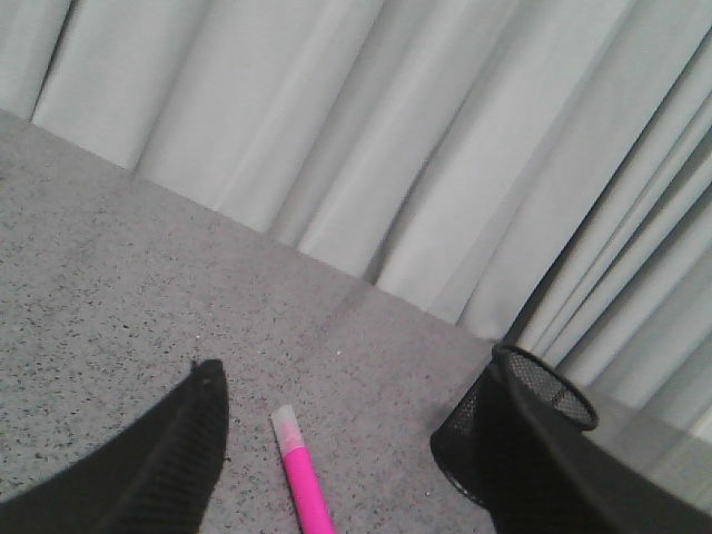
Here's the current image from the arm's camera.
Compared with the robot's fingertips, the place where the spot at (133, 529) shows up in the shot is lower.
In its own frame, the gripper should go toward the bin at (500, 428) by 2.9 centimetres to the right and 0.1 centimetres down.
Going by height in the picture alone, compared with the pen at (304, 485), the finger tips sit higher.
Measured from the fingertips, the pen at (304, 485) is 22.4 centimetres away.
